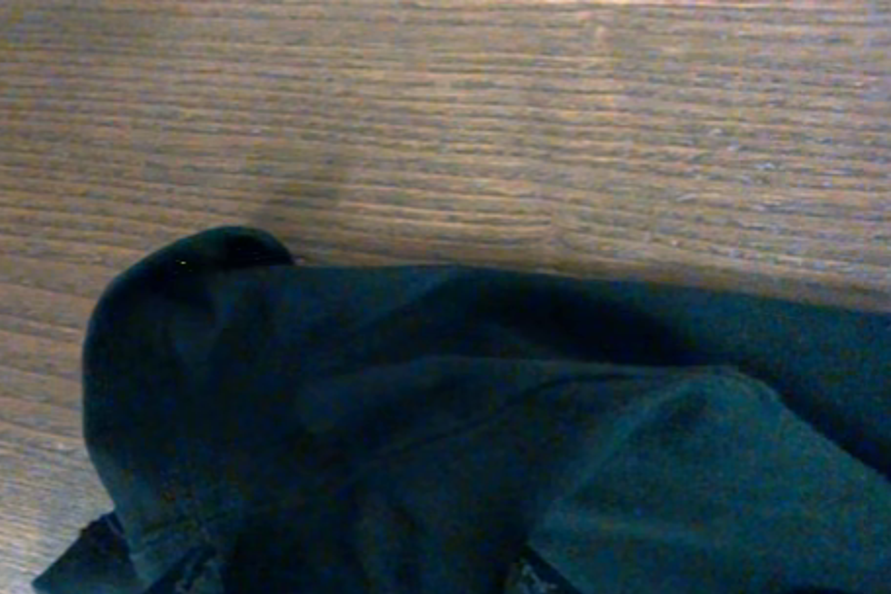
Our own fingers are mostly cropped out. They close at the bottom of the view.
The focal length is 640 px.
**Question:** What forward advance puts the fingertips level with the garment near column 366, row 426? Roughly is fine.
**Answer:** 0.02 m

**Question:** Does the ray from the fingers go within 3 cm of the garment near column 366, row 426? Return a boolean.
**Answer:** True

